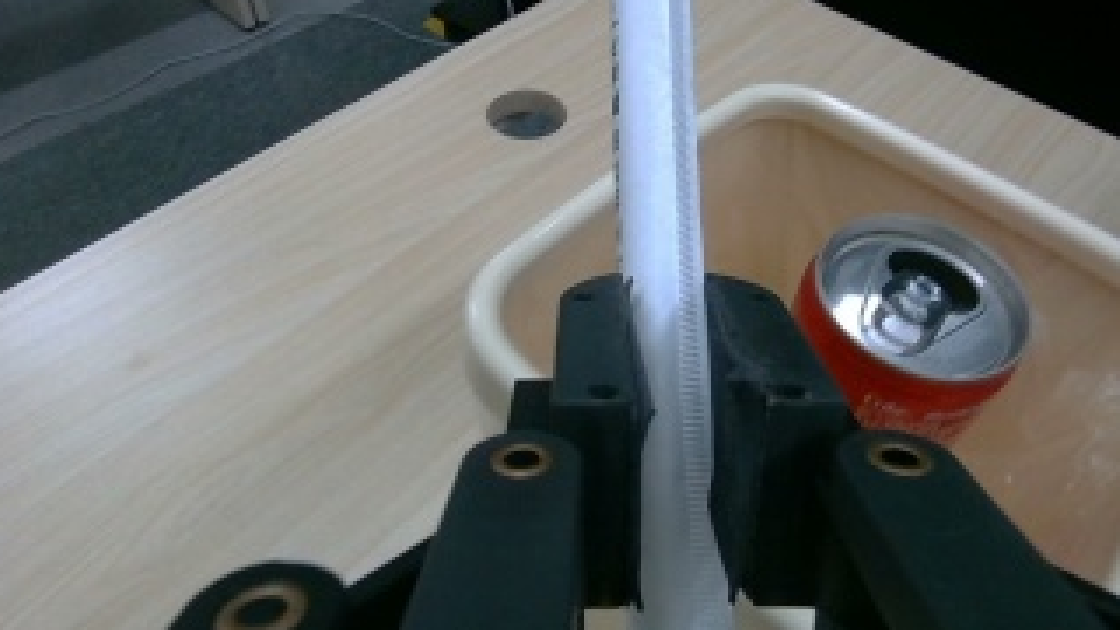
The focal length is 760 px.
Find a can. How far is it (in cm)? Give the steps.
Position in the image: (911, 299)
Opposite edges: (830, 240), (988, 399)
Span in the image = √((988 - 830)² + (399 - 240)²) = 224 px
Physical span ≈ 5.4 cm
Distance = focal length × physical span / span in the image = 760 × 5.4 / 224 = 18.3 cm
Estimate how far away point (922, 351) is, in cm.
18.1
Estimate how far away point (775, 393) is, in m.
0.078
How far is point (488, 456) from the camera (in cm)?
7.2
